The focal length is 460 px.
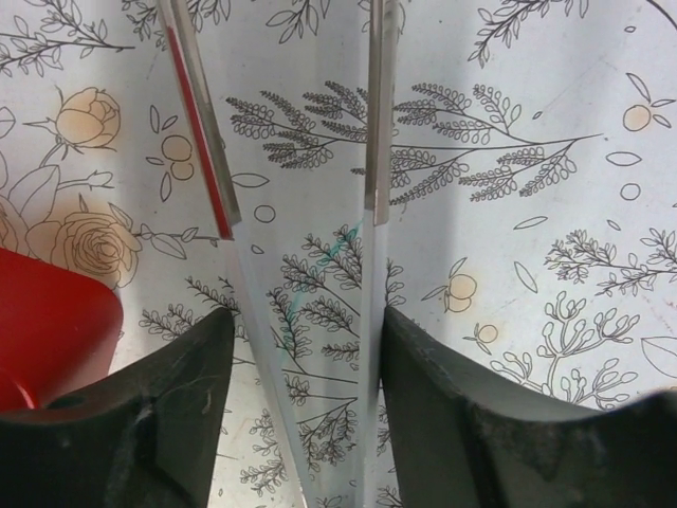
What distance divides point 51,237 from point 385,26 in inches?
4.64

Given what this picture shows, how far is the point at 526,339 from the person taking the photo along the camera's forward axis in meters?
0.163

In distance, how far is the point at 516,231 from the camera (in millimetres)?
152

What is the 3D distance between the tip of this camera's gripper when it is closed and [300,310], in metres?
0.003

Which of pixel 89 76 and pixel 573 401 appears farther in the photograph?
pixel 573 401

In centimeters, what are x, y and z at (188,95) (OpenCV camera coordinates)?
(-4.3, -4.6, 12.9)

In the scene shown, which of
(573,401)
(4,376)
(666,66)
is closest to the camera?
(4,376)

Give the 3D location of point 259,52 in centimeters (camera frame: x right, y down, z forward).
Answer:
(-2.2, -5.7, 12.8)

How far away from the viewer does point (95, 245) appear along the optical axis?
5.41 inches

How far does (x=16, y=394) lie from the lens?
0.295 feet

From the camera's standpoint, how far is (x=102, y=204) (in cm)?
13.4

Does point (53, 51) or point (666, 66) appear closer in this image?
point (53, 51)

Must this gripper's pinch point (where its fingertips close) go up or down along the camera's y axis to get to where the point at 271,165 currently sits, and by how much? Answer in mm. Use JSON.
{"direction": "up", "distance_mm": 47}

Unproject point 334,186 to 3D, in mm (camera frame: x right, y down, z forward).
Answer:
(-1, -21, 141)

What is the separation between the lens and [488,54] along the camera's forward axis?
0.445 feet

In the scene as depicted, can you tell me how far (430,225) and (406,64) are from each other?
4.9cm

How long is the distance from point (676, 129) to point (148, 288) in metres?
0.173

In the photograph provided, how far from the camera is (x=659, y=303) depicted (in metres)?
0.165

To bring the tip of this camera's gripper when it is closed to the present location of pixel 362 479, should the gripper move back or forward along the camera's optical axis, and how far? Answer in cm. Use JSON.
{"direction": "forward", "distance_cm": 2.4}

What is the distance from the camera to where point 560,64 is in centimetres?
13.9

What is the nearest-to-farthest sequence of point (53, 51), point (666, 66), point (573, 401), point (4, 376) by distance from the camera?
point (4, 376), point (53, 51), point (666, 66), point (573, 401)

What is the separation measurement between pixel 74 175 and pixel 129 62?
0.037 m

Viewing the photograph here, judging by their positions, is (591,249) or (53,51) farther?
(591,249)

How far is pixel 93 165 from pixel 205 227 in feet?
0.122

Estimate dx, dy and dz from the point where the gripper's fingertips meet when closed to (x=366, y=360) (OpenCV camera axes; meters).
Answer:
(0.021, 0.017, 0.010)

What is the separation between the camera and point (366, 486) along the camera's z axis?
174 millimetres

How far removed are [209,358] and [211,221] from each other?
49mm
